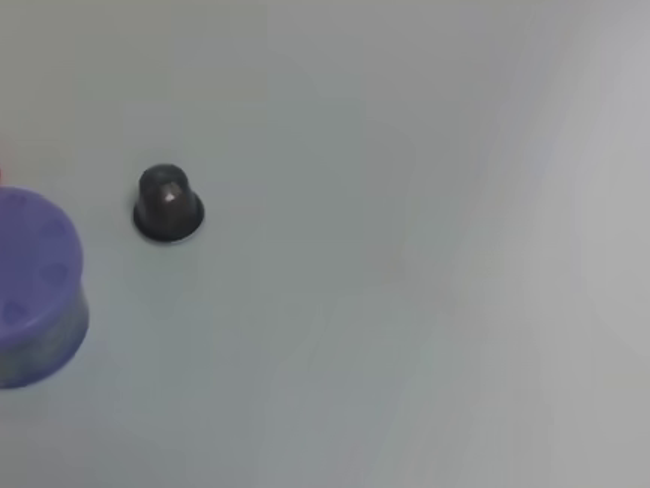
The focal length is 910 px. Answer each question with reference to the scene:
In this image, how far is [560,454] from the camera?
0.396 meters

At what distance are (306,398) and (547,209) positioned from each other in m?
0.166

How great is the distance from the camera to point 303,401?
1.319ft

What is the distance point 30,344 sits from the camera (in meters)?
0.370

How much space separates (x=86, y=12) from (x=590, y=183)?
0.304 metres

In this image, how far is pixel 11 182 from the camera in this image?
1.519 feet

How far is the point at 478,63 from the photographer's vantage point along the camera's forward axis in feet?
1.767

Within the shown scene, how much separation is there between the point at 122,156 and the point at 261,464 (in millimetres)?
187

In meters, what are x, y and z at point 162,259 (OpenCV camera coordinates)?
(-0.079, 0.007, 0.443)

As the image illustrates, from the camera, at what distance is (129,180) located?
47.0 cm

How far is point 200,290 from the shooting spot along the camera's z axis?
433 millimetres

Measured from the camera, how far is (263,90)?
515mm

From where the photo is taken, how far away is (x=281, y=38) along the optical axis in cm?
54.1

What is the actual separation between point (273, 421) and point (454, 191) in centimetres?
16.1

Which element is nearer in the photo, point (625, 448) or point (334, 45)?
point (625, 448)

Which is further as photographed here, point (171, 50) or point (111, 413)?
point (171, 50)

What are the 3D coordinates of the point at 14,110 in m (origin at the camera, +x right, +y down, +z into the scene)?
(-0.169, -0.073, 0.493)

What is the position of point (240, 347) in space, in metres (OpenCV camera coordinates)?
(-0.038, 0.048, 0.416)

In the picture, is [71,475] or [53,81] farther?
[53,81]

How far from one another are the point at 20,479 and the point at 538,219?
27.7 cm

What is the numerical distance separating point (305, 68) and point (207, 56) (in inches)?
2.23
